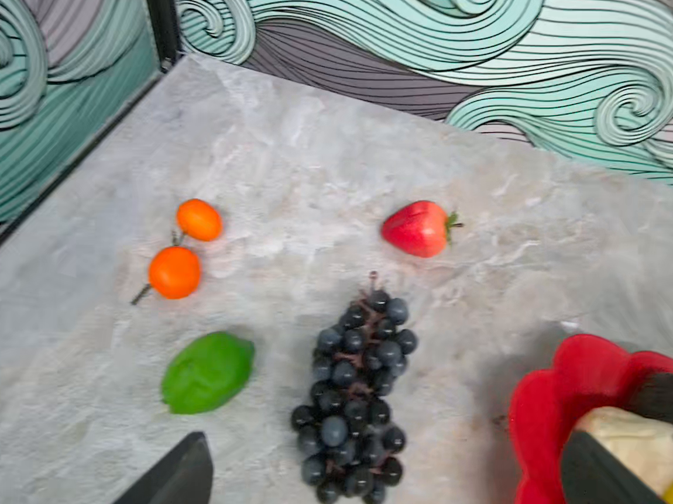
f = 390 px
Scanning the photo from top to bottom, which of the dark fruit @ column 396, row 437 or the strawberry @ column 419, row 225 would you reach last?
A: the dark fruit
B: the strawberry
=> A
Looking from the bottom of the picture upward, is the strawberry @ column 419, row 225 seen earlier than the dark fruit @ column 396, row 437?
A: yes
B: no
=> B
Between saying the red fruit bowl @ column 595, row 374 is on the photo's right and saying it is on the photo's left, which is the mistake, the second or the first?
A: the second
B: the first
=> A
